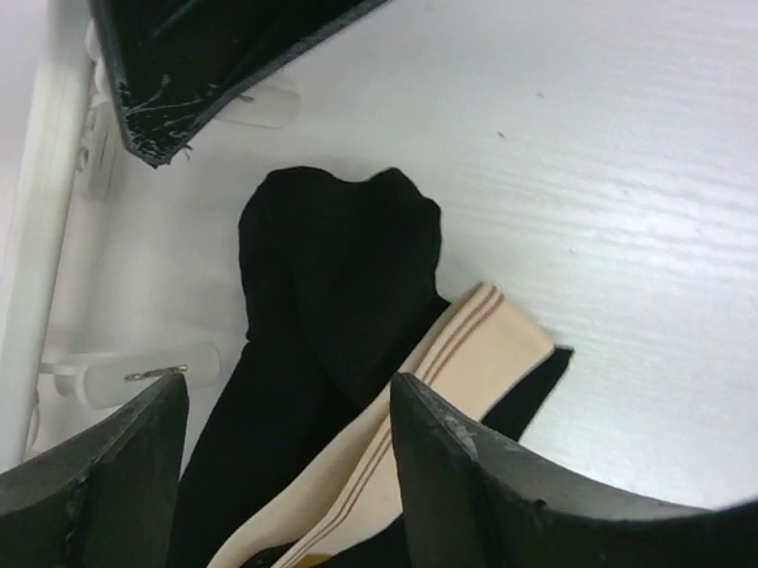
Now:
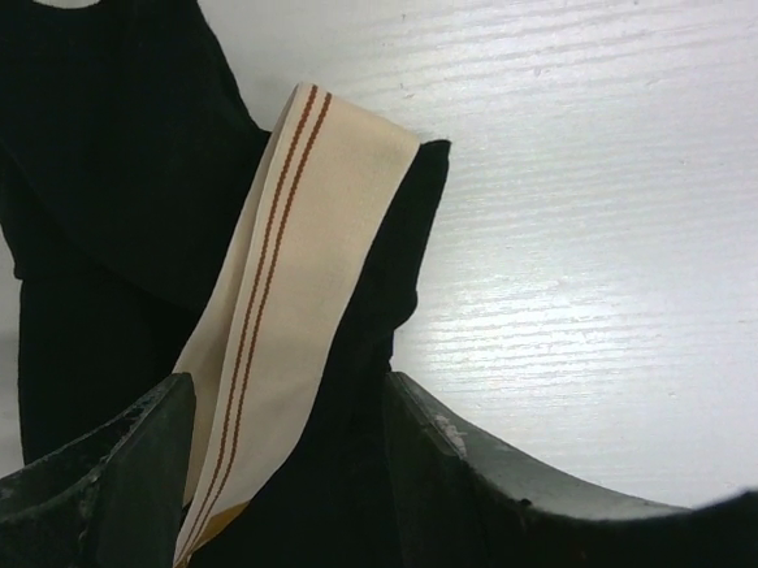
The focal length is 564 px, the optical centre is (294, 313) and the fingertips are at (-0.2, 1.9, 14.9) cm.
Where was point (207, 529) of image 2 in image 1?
[298, 563]
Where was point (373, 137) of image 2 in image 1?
[523, 332]
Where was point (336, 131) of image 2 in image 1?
[499, 321]
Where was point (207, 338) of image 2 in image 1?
[357, 431]
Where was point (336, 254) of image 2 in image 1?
[473, 396]
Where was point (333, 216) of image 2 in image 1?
[478, 372]
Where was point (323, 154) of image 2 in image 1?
[484, 332]
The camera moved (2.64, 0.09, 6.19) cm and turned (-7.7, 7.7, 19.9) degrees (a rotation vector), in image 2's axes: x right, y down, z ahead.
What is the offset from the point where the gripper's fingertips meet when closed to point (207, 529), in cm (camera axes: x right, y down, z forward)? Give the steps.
In image 1: (298, 563)
Lens distortion: small
Corrected for the turn = (298, 563) rotated by (7.7, -7.7, -19.9) degrees = (293, 475)
Shift in x = 293 - 207 = 86 px
Pixels from centre = 293 - 294 = -1 px
Depth = (focal length * move right - pixels from centre * move ahead) / shift = (564 * 2.64 - (-1) * 6.19) / 86 = (1488.96 - (-6.19)) / 86 = 1495.15 / 86 = 17.4 cm
Right of the camera = (x - centre x) * depth / focal length = (207 - 294) * 17.4 / 564 = -2.7 cm
Down from the camera = (y - centre y) * depth / focal length = (529 - 313) * 17.4 / 564 = 6.7 cm
Offset = (right, down, depth) - fingertips = (-2.7, 6.7, 17.4) - (-0.2, 1.9, 14.9) = (-2.5, 4.8, 2.5) cm
Between the fingers? no
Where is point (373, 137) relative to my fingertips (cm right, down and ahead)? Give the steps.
In image 1: (523, 332)
Lens distortion: small
Corrected for the turn = (523, 332) rotated by (7.7, -7.7, -19.9) degrees = (423, 194)
Shift in y = 194 - 137 = 57 px
Pixels from centre = 194 - 313 = -119 px
Depth = (focal length * move down - pixels from centre * move ahead) / shift = (564 * 0.09 - (-119) * 6.19) / 57 = (50.76 - (-736.61)) / 57 = 787.37 / 57 = 13.8 cm
Right of the camera = (x - centre x) * depth / focal length = (373 - 294) * 13.8 / 564 = 1.9 cm
Down from the camera = (y - centre y) * depth / focal length = (137 - 313) * 13.8 / 564 = -4.3 cm
Offset = (right, down, depth) - fingertips = (1.9, -4.3, 13.8) - (-0.2, 1.9, 14.9) = (2.1, -6.2, -1.1) cm
Between the fingers? no
